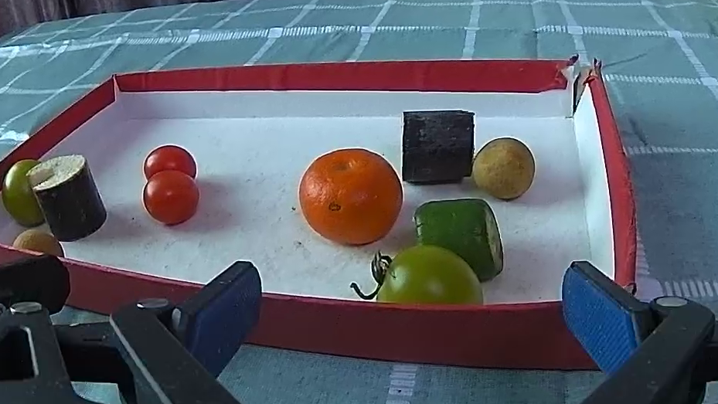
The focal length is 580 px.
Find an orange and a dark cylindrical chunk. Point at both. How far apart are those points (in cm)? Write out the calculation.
Orange: pixel (348, 191), depth ~ 23.9 cm
Dark cylindrical chunk: pixel (64, 188), depth ~ 24.8 cm
Difference in the image plane ~ 14.6 cm
Depth difference = 24.8 - 23.9 = 0.9 cm
Straight-line distance = sqrt(difference in the image plane**2 + depth difference**2) = sqrt(14.6**2 + 0.9**2) = 14.6 cm
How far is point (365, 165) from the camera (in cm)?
24.7
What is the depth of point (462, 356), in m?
0.180
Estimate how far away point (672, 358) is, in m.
0.071
